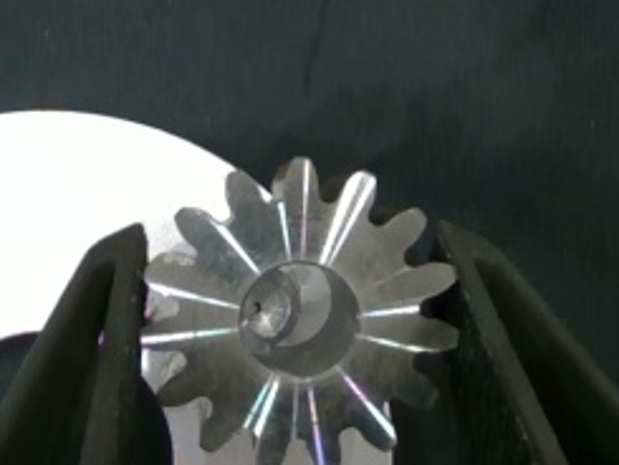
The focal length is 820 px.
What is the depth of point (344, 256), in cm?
10.5
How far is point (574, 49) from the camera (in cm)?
15.6
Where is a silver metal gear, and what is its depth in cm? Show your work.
Position in the image: (286, 334)
Opposite edges: (299, 160), (299, 438)
Size in the image = 438 − 160 = 278 px
Real size ≈ 3.6 cm
Depth = focal length × real size ÷ size in the image = 820 × 3.6 ÷ 278 = 10.6 cm
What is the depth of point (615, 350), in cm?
16.2
